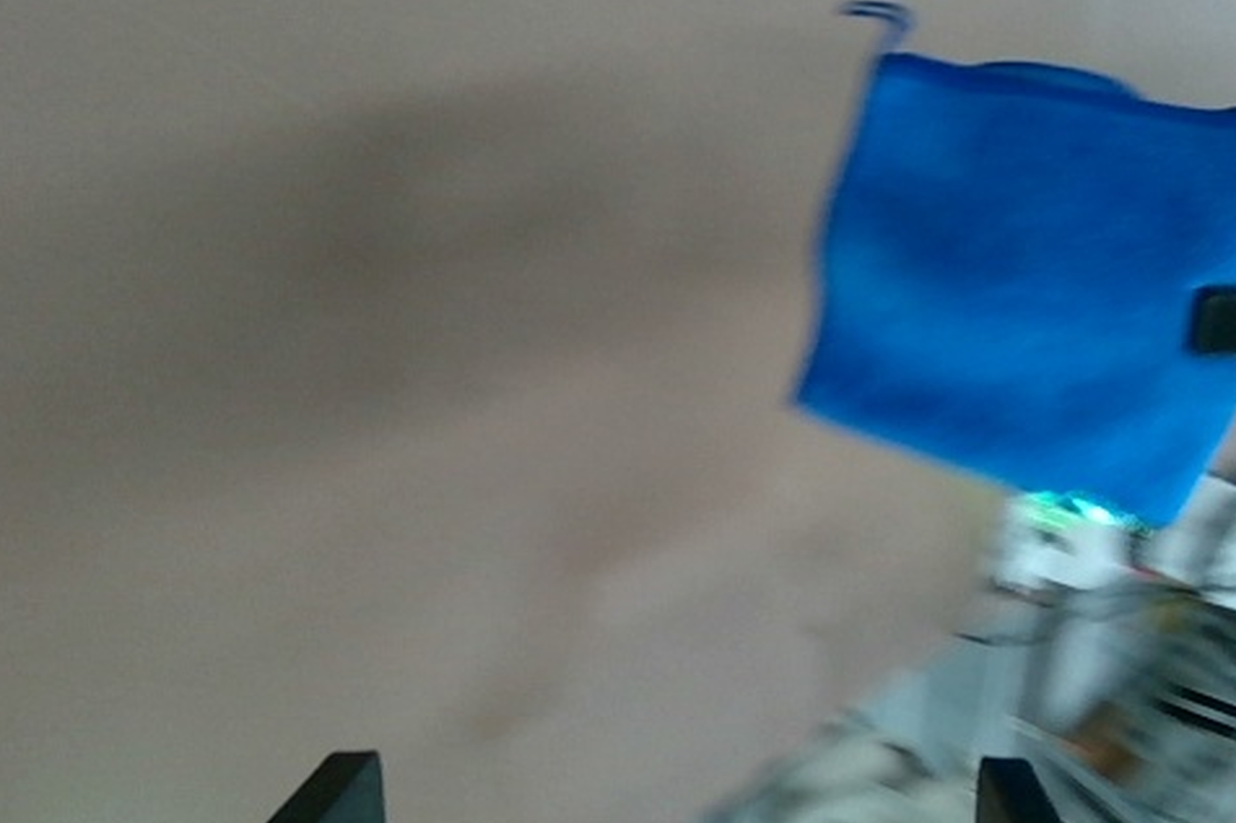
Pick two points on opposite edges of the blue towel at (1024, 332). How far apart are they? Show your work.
Actual span ≈ 15.6 cm
Edges: (991, 475), (1086, 73)
Apparent span = √((1086 − 991)² + (475 − 73)²) = 413 px
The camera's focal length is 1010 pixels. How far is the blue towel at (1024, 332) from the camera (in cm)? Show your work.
Distance = focal length × actual span / apparent span = 1010 × 15.6 / 413 = 38.2 cm
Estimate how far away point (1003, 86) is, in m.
0.371
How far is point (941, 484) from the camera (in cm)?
96.6
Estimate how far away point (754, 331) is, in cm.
72.0
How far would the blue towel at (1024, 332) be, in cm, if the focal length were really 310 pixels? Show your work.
Distance = focal length × actual span / apparent span = 310 × 15.6 / 413 = 11.7 cm
